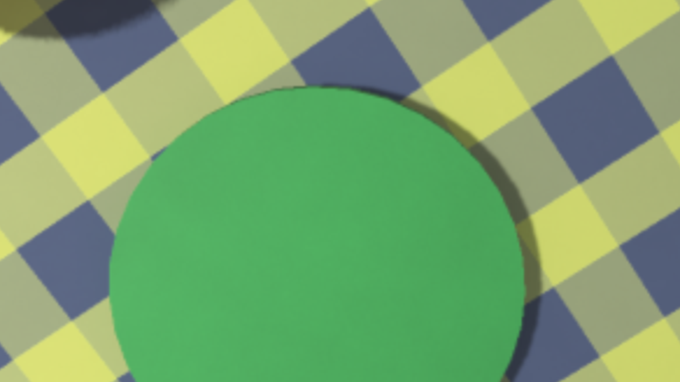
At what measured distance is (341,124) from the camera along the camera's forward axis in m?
0.261

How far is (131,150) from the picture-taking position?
26.7cm

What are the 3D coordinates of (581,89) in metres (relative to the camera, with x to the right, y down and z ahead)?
(0.053, -0.022, 0.263)

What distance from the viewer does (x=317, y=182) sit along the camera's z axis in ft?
0.867

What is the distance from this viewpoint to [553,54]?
262 mm

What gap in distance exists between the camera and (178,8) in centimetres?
26.0

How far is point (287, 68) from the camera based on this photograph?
0.263 metres

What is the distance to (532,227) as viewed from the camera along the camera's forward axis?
270mm

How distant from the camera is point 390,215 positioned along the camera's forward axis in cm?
26.6
